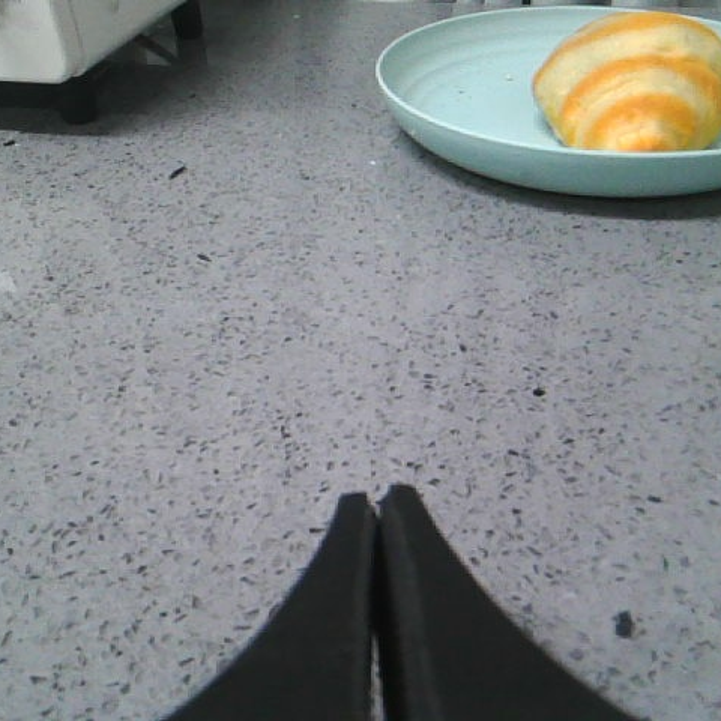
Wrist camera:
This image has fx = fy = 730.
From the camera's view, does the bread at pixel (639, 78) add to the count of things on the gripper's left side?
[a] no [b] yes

[a]

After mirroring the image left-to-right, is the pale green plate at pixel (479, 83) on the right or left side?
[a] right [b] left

[b]

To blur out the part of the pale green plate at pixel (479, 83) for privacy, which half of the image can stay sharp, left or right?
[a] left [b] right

[a]

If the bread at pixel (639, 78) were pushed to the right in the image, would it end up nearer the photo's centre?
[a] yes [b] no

[b]

